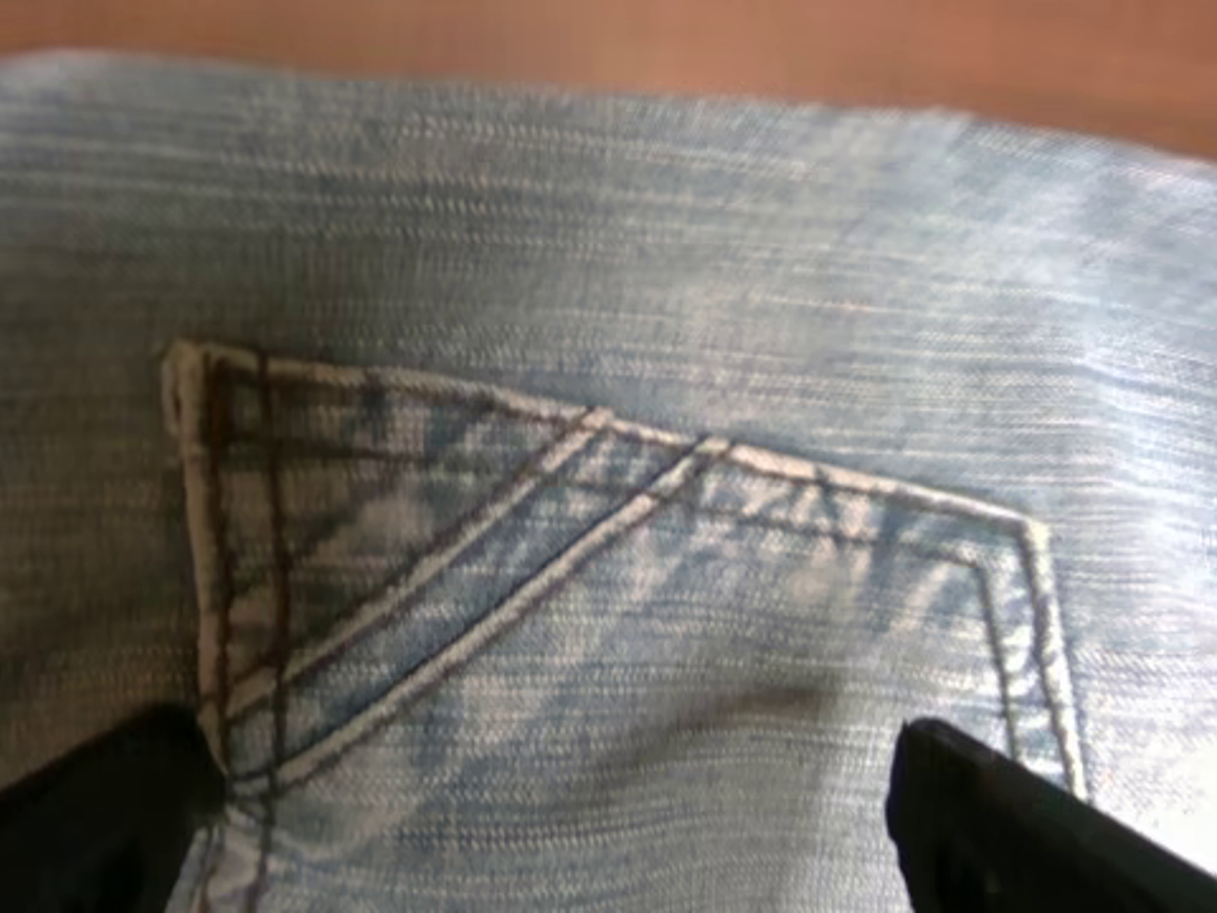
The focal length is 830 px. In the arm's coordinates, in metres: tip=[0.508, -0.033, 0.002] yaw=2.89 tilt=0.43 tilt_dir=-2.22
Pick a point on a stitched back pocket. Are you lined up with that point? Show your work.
Stitched back pocket: pixel (586, 630)
Going straight down, the gripper lands at: (523, 712)
Offset right in the picture ≈ 0.007 m
Offset up in the picture ≈ 0.011 m
Picture right, in the arm's axes = (cos(yaw), sin(yaw)) = (cos(2.89), sin(2.89)) = (-0.969, 0.249)
Picture up, in the arm's axes = (-sin(yaw), cos(yaw)) = (-0.249, -0.969)
Move = offset right × picture right + offset up × picture up = 0.007 × (-0.969, 0.249) + 0.011 × (-0.249, -0.969) = (-0.010, -0.009) m
New position = tip + move = (0.508, -0.033) + (-0.010, -0.009) = (0.498, -0.042) m
Length of the move = √((-0.010)² + (-0.009)²) = 0.013 m
Lined up (within 0.02 m)? 0.013 < 0.02, so yes
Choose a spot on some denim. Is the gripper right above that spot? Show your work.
Denim: pixel (794, 422)
Going straight down, the gripper lands at: (523, 712)
Offset right in the picture ≈ 0.036 m
Offset up in the picture ≈ 0.038 m
Picture right, in the arm's axes = (cos(yaw), sin(yaw)) = (cos(2.89), sin(2.89)) = (-0.969, 0.249)
Picture up, in the arm's axes = (-sin(yaw), cos(yaw)) = (-0.249, -0.969)
Move = offset right × picture right + offset up × picture up = 0.036 × (-0.969, 0.249) + 0.038 × (-0.249, -0.969) = (-0.044, -0.028) m
New position = tip + move = (0.508, -0.033) + (-0.044, -0.028) = (0.464, -0.061) m
Length of the move = √((-0.044)² + (-0.028)²) = 0.052 m
Lined up (within 0.02 m)? 0.052 ≥ 0.02, so no
